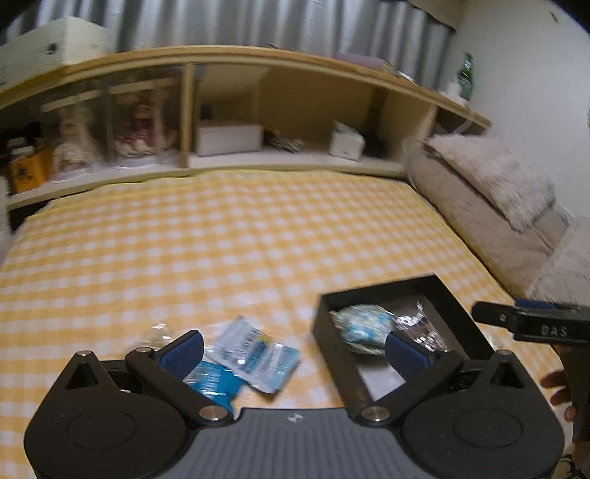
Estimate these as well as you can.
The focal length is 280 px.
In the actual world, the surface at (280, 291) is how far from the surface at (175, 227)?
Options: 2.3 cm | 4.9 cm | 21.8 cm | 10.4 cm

21.8 cm

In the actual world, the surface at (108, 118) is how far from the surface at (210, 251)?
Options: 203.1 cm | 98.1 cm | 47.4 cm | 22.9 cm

47.4 cm

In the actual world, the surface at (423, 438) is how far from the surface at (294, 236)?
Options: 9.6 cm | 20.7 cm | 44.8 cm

44.8 cm

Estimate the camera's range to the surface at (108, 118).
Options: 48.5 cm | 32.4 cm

48.5 cm

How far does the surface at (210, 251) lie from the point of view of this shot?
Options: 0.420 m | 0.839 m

0.420 m

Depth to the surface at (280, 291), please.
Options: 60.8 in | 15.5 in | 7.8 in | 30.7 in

15.5 in

